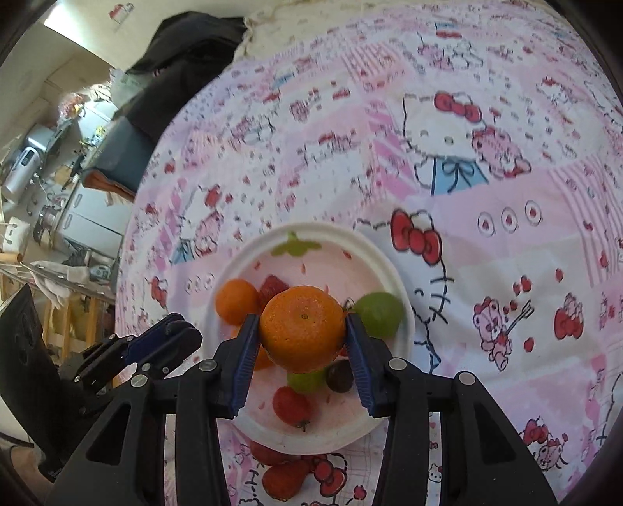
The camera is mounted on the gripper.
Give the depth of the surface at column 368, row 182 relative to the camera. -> 0.194 meters, roughly.
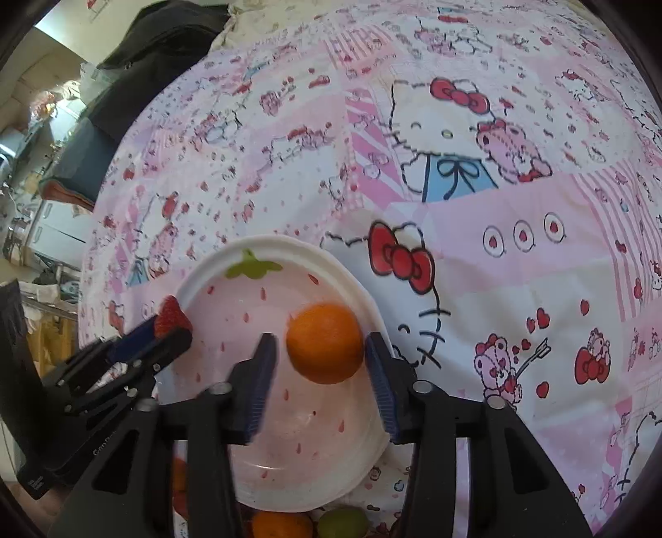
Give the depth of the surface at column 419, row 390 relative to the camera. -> 0.070 meters, roughly.
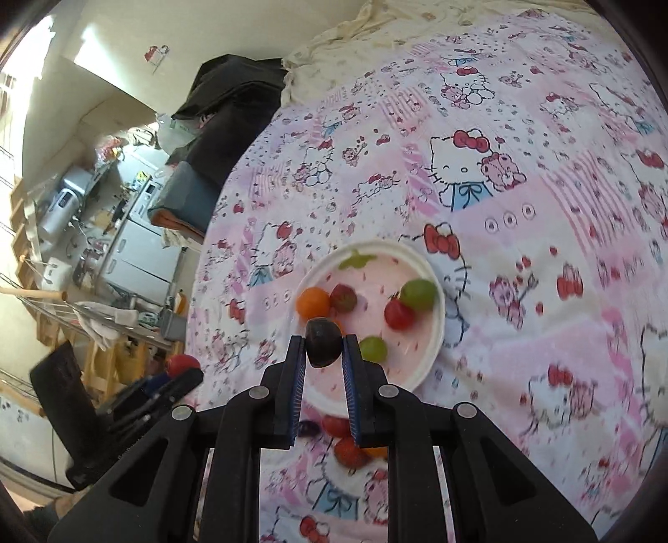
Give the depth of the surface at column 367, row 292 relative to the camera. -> 0.300 meters, roughly.
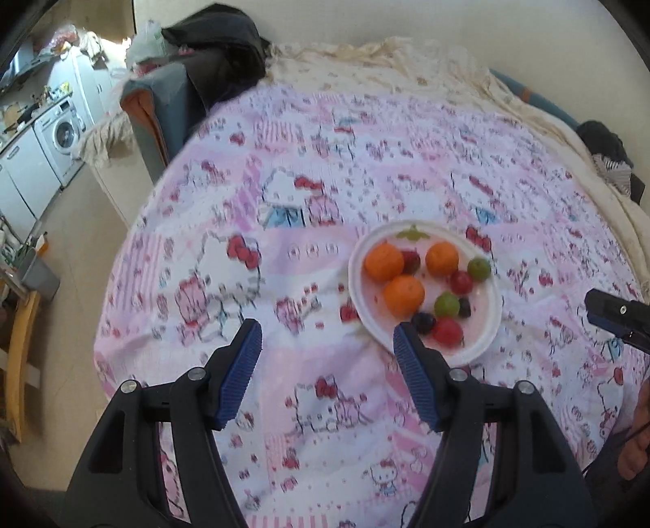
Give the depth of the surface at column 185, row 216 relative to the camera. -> 0.277 meters, roughly.
